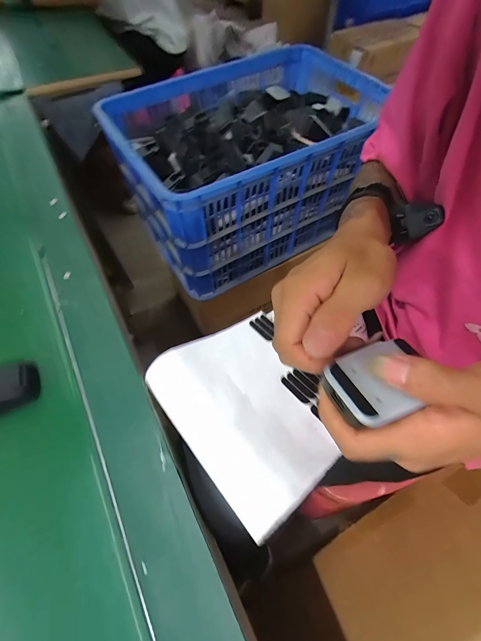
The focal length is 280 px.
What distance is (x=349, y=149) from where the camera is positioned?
1.959ft

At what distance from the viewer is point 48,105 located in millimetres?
637

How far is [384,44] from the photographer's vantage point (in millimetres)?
1693

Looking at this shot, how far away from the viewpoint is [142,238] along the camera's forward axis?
1.251 m

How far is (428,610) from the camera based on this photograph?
0.388 m

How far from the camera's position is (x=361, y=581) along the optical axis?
0.430 meters

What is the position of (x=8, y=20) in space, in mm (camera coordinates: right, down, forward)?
(-848, -1097, 1025)

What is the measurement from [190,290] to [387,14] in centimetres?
251.5

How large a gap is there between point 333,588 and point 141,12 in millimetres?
1732

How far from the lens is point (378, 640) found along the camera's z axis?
37.8 centimetres

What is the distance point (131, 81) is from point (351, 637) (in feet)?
3.598

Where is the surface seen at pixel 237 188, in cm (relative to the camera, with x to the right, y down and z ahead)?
(-0.6, -23.2, 49.2)

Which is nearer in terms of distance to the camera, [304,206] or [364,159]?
[364,159]

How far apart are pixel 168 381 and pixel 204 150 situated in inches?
19.62

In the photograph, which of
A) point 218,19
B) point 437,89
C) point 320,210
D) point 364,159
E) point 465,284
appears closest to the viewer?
point 437,89

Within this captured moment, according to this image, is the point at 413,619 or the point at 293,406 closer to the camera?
the point at 293,406

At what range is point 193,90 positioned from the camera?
663mm

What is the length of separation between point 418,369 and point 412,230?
0.173 metres

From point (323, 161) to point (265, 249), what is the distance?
0.726 feet

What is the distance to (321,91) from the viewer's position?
2.505 feet

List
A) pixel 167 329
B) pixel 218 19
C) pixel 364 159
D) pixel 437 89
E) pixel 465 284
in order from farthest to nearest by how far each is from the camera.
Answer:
1. pixel 218 19
2. pixel 167 329
3. pixel 364 159
4. pixel 465 284
5. pixel 437 89

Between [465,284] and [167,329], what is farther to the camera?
[167,329]

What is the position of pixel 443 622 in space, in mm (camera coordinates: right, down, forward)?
(273, 406, 377)
